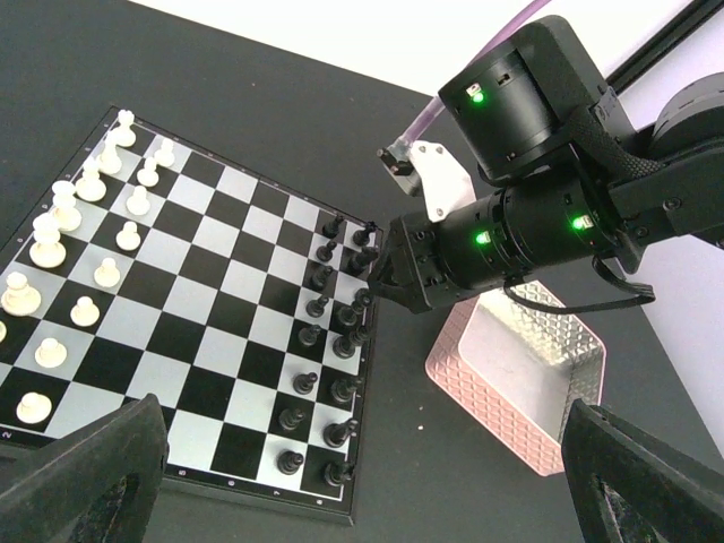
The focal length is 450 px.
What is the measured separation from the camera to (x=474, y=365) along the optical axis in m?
0.46

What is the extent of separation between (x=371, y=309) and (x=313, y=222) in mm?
100

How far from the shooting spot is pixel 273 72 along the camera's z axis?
0.54 metres

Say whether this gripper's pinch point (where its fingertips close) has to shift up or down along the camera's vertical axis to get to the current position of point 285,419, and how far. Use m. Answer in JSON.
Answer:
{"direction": "down", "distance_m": 0.071}

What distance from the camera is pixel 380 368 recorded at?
405mm

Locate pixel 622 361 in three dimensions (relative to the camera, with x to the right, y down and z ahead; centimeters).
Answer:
(35.8, 12.0, 60.7)

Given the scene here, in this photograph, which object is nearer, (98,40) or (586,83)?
(586,83)

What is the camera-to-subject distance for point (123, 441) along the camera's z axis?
3.11 inches

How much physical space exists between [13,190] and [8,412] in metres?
0.17

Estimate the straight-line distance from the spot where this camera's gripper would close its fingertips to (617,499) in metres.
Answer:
0.05

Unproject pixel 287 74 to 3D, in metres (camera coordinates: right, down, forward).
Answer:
(-0.094, -0.249, 0.549)

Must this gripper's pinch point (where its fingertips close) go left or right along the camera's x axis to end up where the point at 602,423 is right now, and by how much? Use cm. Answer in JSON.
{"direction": "right", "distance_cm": 4.3}

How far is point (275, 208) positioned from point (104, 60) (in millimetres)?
218

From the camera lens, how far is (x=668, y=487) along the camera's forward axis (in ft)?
0.21

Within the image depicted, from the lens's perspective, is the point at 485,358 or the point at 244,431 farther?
the point at 485,358

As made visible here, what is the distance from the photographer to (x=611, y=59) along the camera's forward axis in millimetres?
757

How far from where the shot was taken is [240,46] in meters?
0.53

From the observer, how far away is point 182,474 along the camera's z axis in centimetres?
27.4

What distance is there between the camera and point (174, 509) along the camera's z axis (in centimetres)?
27.5

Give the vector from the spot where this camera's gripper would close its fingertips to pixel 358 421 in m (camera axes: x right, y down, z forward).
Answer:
(-0.005, 0.083, 0.255)

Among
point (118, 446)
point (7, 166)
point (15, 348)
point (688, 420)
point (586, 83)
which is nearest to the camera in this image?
point (118, 446)

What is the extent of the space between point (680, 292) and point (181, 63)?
0.78 meters

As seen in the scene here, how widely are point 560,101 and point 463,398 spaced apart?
0.29 meters

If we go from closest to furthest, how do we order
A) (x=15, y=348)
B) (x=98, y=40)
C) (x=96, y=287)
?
(x=15, y=348)
(x=96, y=287)
(x=98, y=40)

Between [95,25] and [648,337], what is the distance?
2.689ft

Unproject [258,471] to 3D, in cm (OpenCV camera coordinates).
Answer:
(-7.1, 13.2, 29.6)

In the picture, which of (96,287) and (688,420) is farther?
(688,420)
